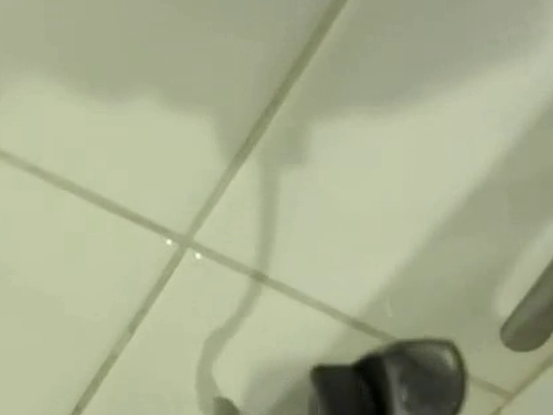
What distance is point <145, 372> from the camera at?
About 11.5 inches.
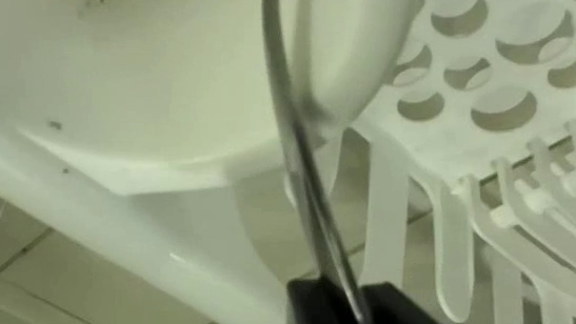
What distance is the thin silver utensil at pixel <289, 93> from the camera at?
About 6.7 inches.
